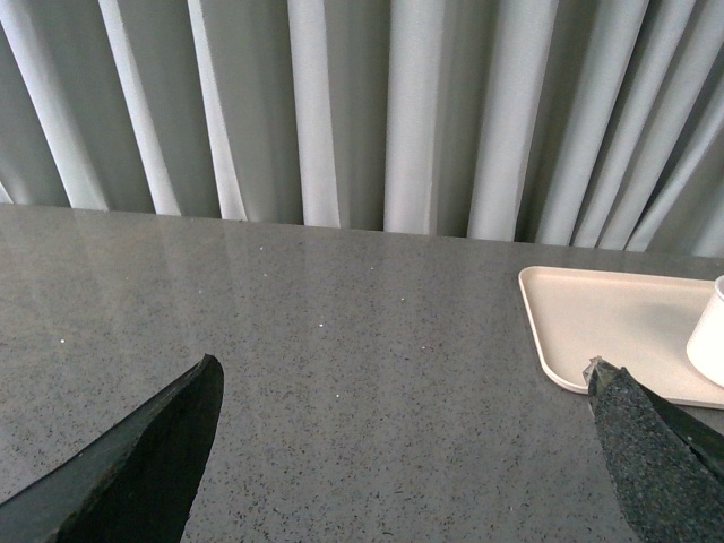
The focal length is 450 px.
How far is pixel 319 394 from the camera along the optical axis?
412 millimetres

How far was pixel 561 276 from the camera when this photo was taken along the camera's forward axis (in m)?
0.60

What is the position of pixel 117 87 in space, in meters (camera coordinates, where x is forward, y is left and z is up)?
(0.668, 0.364, 0.285)

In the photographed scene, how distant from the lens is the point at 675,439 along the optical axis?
2.94 inches

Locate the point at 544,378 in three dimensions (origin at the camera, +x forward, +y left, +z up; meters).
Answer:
(0.434, -0.177, -0.096)

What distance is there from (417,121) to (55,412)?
1.703 feet

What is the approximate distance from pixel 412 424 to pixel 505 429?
0.257ft

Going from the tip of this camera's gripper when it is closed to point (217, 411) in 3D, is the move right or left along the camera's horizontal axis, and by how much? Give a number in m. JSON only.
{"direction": "left", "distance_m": 0.040}

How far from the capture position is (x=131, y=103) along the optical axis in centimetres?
63.3

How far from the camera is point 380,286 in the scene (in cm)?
57.3

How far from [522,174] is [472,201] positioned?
0.278ft

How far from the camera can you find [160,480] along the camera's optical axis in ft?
0.24

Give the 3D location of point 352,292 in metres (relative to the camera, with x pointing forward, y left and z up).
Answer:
(0.562, 0.011, -0.017)

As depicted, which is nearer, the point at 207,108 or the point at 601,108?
the point at 601,108

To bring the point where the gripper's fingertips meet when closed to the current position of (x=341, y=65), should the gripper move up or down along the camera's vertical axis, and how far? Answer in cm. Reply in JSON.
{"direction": "up", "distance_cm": 29.7}

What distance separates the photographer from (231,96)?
61.0cm

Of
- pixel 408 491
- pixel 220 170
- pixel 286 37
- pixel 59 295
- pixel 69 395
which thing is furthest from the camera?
pixel 220 170

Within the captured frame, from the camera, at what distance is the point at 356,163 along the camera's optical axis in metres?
0.68

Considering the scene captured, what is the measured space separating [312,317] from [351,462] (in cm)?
19.8

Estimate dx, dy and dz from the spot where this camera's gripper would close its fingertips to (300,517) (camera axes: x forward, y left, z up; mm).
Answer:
(210, 51, -145)

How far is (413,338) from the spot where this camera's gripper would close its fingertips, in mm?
387

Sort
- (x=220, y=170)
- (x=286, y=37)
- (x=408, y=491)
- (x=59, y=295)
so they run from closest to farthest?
(x=408, y=491) → (x=59, y=295) → (x=286, y=37) → (x=220, y=170)

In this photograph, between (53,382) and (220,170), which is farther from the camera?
(220,170)

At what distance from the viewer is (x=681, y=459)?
7.4 centimetres

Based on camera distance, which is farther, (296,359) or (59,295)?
(59,295)

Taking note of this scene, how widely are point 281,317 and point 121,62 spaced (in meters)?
0.41

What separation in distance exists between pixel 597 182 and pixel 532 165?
9.1 cm
